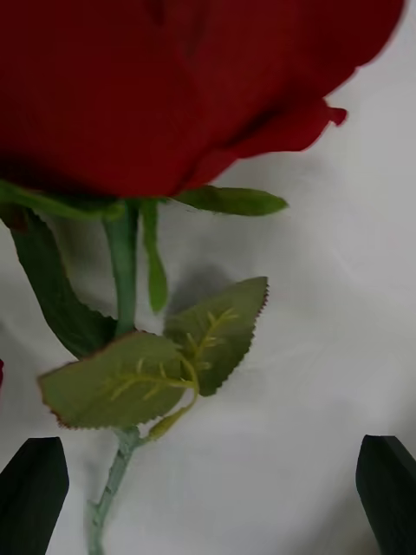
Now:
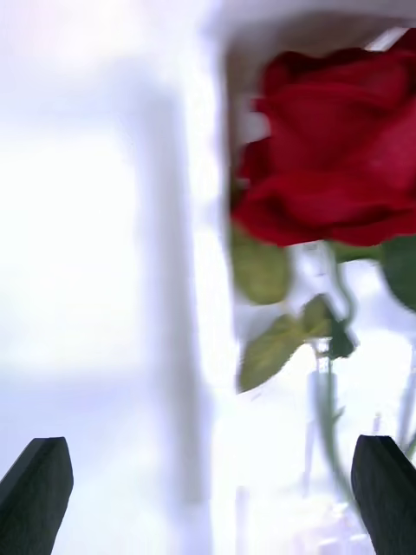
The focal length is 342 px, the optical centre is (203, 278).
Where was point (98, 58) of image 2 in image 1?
out of view
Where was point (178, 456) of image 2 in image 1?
[317, 527]
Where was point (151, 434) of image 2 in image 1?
[308, 494]
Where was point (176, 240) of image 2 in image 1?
out of view
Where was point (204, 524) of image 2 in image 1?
out of view
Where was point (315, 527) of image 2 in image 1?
out of view
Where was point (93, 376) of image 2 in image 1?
[301, 402]
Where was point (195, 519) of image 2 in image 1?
out of view
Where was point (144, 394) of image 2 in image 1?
[342, 445]
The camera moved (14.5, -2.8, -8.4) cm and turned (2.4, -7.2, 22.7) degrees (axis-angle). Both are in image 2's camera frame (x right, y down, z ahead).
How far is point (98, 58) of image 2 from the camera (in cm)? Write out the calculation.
Match in image 1: out of view, so can't triangulate
Depth by eye ≈ 15.9 cm
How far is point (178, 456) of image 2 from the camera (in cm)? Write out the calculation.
Match in image 1: (317, 527)
Lens distortion: small
With the camera's turn undone = (317, 527) rotated by (-2.4, 7.2, -22.7) degrees = (472, 489)
Parallax in x = 472 − 178 = 294 px
Pixels from centre = 472 − 203 = 269 px
Depth = (focal length × move right − pixels from centre × move ahead) ÷ parallax = (342 × 14.5 − 269 × (-8.4)) ÷ 294 = (4959 − (-2259.6)) ÷ 294 = 7218.6 ÷ 294 = 24.6 cm
